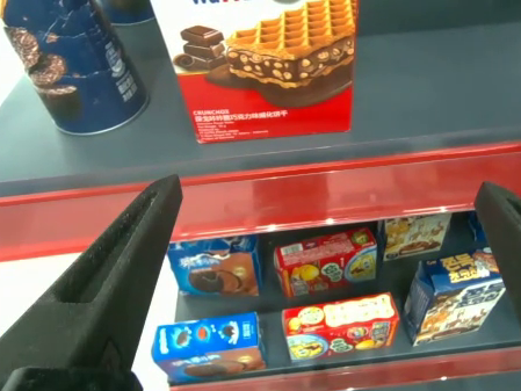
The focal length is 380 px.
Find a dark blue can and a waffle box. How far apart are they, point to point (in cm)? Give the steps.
Dark blue can: pixel (80, 70), depth ≈ 22.1 cm
Waffle box: pixel (342, 326), depth ≈ 47.8 cm
Offset in the image plane ≈ 29.3 cm
Depth offset = 47.8 - 22.1 = 25.7 cm
Total distance = sqrt(offset in the image plane^2 + depth offset^2) = sqrt(29.3^2 + 25.7^2) = 39.0 cm
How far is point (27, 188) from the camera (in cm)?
22.4
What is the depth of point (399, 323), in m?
0.542
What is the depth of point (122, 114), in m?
0.251
